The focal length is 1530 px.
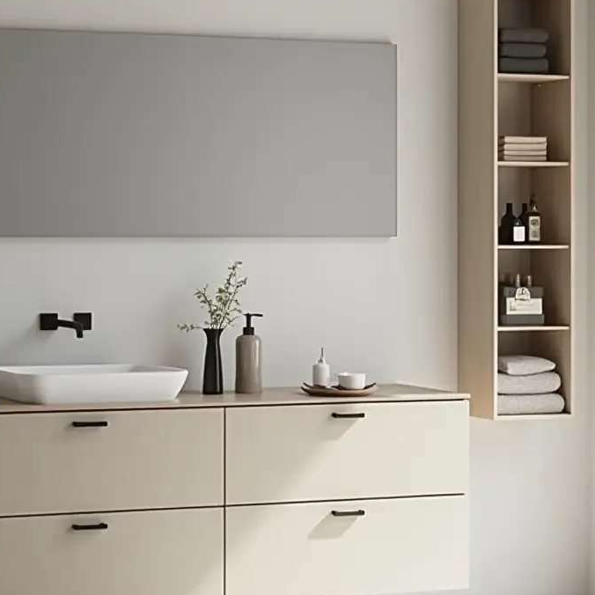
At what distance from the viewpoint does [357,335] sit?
5091mm

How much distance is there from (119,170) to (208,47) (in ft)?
1.62

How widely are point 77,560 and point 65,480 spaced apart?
23cm

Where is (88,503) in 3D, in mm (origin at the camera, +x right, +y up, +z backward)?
(-586, -577, -4289)

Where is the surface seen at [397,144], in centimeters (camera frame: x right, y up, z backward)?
(33, 51, -513)

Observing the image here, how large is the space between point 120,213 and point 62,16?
0.63 m

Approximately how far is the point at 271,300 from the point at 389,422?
63 centimetres

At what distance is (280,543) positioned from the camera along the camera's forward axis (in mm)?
4511

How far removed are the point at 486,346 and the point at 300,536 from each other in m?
0.97

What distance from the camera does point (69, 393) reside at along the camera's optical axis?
169 inches

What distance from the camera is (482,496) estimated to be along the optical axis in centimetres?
526

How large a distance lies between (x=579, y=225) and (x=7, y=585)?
2.37 m

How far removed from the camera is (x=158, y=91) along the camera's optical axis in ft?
15.7

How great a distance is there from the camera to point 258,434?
4.47 metres

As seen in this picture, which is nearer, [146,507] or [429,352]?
[146,507]

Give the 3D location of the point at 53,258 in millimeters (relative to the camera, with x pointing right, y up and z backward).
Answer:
(-752, 121, -4718)

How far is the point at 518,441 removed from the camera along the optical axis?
531 cm

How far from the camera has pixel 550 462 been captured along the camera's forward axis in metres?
5.36

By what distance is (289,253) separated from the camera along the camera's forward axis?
16.4 feet

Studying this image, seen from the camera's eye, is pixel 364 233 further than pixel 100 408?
Yes

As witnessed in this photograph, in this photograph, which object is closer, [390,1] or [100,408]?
[100,408]
